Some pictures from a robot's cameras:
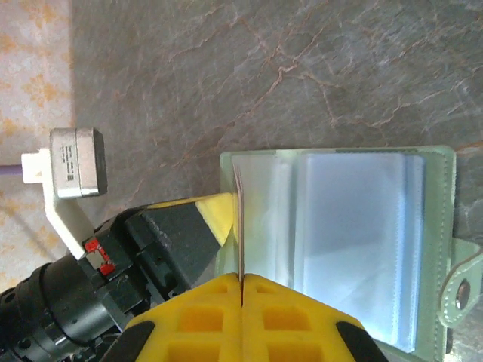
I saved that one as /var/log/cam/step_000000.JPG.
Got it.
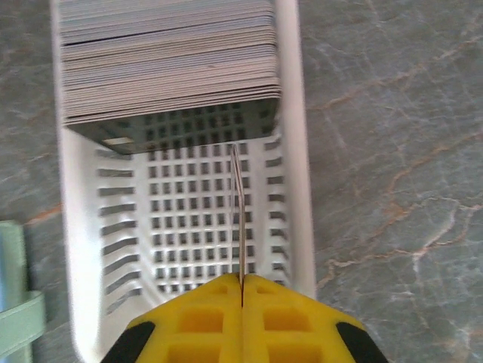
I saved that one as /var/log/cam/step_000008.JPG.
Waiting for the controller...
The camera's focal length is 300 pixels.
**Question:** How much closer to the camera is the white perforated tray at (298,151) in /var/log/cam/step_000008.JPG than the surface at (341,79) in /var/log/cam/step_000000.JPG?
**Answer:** 0.043 m

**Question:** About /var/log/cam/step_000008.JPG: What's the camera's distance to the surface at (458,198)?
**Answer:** 0.164 m

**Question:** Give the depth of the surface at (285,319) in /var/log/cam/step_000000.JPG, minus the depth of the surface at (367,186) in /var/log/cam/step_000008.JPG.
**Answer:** -0.094 m

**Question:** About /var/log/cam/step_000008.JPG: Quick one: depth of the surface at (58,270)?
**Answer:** 0.170 m

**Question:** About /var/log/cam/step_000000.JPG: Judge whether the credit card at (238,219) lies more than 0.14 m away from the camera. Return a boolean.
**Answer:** true

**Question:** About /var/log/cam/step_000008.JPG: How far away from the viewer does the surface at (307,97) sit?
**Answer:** 0.168 m

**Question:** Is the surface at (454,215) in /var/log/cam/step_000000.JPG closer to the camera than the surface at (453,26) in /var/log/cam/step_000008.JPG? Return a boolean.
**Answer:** true

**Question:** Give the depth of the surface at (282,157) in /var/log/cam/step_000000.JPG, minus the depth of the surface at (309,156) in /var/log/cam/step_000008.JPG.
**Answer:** 0.028 m

